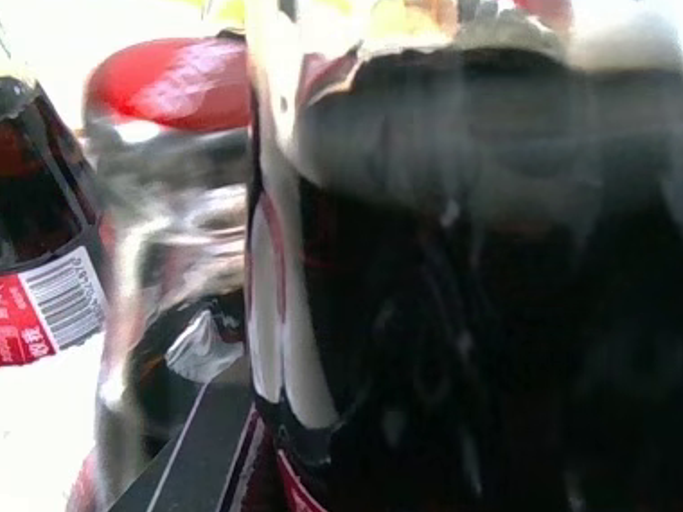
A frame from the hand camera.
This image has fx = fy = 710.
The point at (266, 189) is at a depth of 6.4 cm.
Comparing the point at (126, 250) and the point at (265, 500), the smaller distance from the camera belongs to the point at (265, 500).
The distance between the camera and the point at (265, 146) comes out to 6.5 cm.
